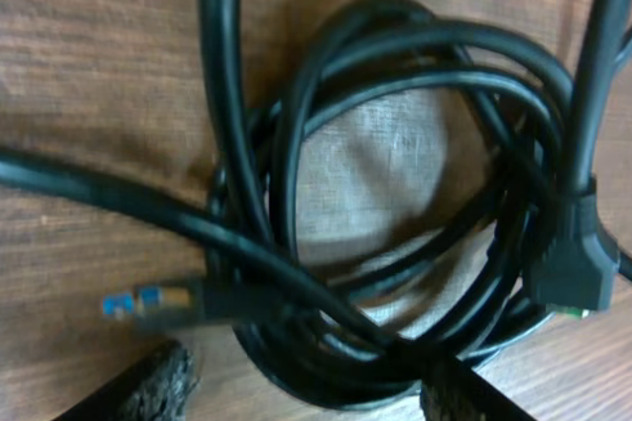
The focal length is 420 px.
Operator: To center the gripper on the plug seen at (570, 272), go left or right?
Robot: Right.
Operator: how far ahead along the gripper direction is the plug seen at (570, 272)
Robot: 0.5 in.
